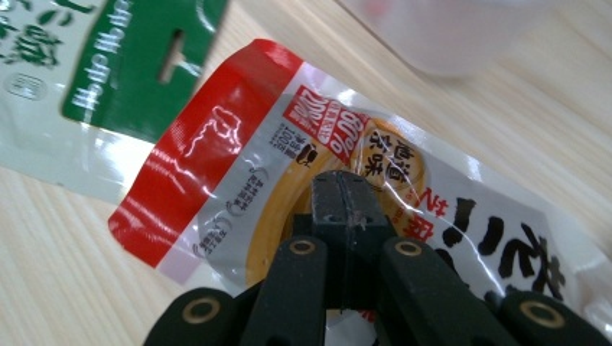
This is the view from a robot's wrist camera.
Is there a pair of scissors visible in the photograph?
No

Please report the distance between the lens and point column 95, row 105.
12.7 centimetres

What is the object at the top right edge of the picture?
A translucent whitish container

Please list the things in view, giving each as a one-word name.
Packets, container, gripper, table

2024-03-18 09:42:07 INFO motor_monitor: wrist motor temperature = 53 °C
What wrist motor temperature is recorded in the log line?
53 °C

